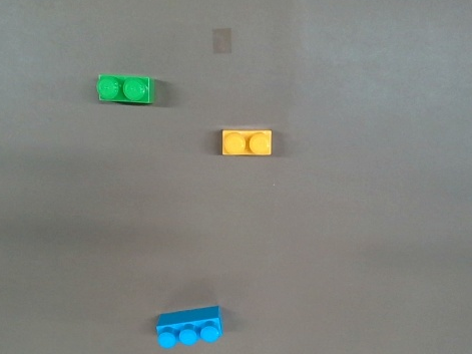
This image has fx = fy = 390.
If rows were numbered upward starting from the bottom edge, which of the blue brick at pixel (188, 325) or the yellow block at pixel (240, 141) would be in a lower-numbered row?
The blue brick

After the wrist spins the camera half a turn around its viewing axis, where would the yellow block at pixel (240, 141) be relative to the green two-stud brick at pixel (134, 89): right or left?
Left

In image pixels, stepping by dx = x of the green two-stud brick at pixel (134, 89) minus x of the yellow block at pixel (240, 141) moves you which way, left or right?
Left

